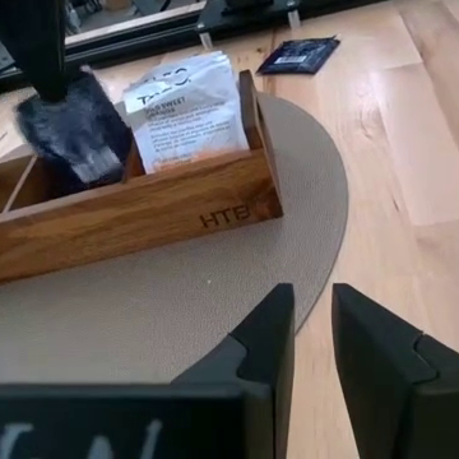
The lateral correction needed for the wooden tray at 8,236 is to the left.
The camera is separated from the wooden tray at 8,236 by 24cm.
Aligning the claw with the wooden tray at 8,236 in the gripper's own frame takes 17cm to the left and 3cm down.
